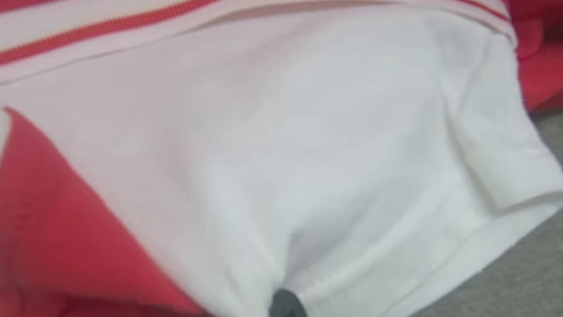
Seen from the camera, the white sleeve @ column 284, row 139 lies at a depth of 11.9 cm.
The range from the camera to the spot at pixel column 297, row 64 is 13.3 cm.
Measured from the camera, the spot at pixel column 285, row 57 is 13.4 cm away.
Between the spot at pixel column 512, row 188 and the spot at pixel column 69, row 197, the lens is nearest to the spot at pixel column 69, row 197.
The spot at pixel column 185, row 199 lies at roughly 10.3 cm from the camera.
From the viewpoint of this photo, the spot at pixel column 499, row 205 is 14.4 cm away.
